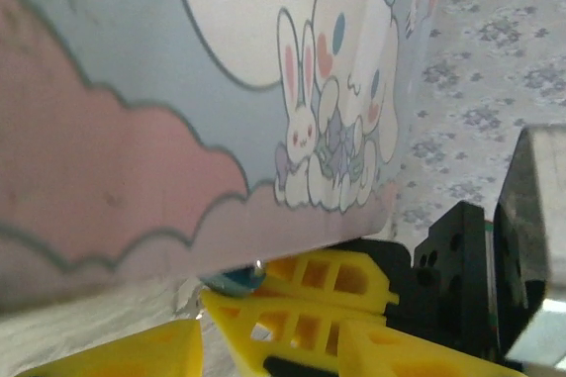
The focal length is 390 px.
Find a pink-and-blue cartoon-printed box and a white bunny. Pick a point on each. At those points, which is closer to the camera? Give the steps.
Pink-and-blue cartoon-printed box: at (156, 115), depth ≈ 5.0 cm
White bunny: at (293, 158), depth ≈ 8.3 cm
Comparison: 5.0 < 8.3
Answer: pink-and-blue cartoon-printed box
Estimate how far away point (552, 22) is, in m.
0.488
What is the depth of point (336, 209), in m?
0.110
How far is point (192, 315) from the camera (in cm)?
18.4
